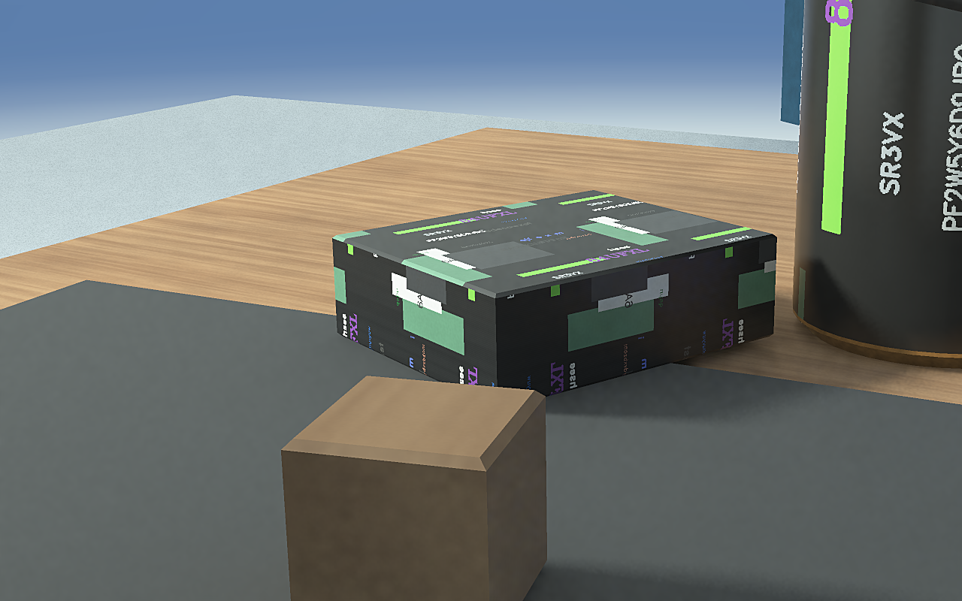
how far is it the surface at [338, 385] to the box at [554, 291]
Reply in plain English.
Estimated: 5.7 centimetres.
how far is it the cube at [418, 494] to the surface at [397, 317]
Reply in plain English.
Estimated: 13.8 centimetres.
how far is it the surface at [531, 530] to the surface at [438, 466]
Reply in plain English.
Estimated: 3.1 centimetres.
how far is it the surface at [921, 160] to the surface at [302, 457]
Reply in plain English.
Estimated: 18.1 centimetres.
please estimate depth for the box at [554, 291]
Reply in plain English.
Depth: 32.0 centimetres.
